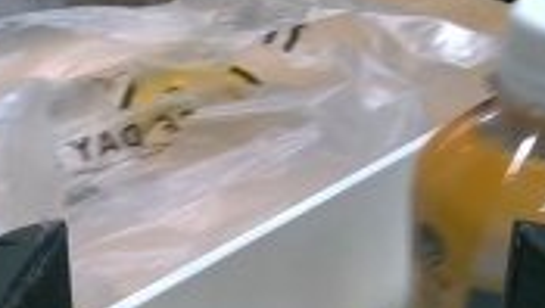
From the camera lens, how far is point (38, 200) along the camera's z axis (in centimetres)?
24.8

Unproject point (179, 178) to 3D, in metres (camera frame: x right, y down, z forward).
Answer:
(-0.032, 0.009, 0.230)

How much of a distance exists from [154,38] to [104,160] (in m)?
0.132

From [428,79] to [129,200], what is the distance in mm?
211

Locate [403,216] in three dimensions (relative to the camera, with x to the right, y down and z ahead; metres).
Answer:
(0.052, 0.026, 0.279)

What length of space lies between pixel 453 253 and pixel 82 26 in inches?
10.29

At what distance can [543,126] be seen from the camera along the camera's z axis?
154 millimetres

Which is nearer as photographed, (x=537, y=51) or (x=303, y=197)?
(x=537, y=51)

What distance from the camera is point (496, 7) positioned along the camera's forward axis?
62.9 centimetres

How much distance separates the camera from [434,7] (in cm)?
62.6

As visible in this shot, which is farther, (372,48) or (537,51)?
(372,48)

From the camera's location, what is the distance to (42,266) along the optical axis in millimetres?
86

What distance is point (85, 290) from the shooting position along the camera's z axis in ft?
0.636

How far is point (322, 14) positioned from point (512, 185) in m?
0.259

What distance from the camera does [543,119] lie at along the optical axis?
153mm

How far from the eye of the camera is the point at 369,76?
1.322 feet

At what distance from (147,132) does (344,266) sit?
92 mm

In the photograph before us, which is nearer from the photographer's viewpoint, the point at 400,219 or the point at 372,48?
the point at 400,219

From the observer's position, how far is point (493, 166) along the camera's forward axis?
6.19 inches

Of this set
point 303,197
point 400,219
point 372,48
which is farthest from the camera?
point 372,48

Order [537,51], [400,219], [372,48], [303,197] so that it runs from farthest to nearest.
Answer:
[372,48] → [400,219] → [303,197] → [537,51]

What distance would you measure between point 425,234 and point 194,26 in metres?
0.251

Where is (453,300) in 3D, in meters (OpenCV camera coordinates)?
(0.045, 0.037, 0.170)
